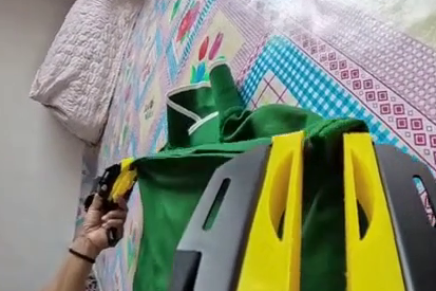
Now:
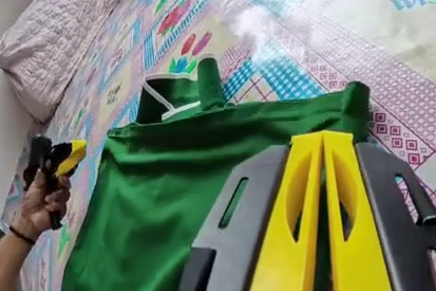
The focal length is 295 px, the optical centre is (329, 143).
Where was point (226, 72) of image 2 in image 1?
[241, 74]
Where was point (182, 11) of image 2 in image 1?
[193, 14]
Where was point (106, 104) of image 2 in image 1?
[144, 119]
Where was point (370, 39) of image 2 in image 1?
[375, 15]
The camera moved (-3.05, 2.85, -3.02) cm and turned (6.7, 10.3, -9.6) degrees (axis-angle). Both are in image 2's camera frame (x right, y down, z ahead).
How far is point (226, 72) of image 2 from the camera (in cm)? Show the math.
In image 1: (241, 74)
Lens distortion: too large to triangulate
Depth by eye ≈ 41.7 cm
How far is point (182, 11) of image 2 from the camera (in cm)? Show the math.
In image 1: (193, 14)
Lens distortion: too large to triangulate
Depth by eye ≈ 69.5 cm
